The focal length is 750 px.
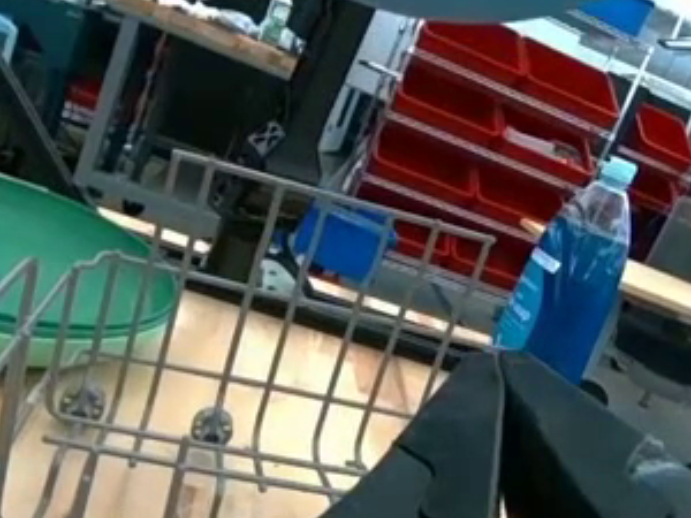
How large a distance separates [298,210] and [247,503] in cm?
38.1

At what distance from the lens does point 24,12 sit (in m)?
2.476

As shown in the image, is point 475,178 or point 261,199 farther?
point 475,178

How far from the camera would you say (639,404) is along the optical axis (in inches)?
126.32

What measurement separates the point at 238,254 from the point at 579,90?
11.031ft

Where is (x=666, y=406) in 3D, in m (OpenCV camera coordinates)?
(1.494, 0.685, 3.333)

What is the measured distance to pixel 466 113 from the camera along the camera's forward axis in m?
3.743

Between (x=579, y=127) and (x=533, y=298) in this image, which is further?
(x=579, y=127)

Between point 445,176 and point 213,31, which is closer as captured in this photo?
point 213,31

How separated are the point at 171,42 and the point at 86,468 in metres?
2.993

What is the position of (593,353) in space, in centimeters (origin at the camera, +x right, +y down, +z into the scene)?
(24.6, 9.3, 71.8)

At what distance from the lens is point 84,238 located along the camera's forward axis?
0.661 meters

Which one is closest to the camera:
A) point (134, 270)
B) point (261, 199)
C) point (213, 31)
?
point (134, 270)

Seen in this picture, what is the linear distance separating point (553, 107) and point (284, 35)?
1.632 m

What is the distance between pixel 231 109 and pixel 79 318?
3.139 meters

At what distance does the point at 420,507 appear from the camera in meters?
0.062

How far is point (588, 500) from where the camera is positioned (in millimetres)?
62

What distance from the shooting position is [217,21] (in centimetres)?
267.8

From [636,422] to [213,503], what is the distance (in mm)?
3036

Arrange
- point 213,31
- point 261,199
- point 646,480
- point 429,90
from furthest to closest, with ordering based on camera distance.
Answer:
point 429,90, point 213,31, point 261,199, point 646,480

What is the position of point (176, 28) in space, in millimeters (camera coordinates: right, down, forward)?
(-566, -781, 2577)

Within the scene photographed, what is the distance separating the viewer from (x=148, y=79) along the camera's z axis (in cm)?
300.6

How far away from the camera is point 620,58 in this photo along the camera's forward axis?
170.58 inches
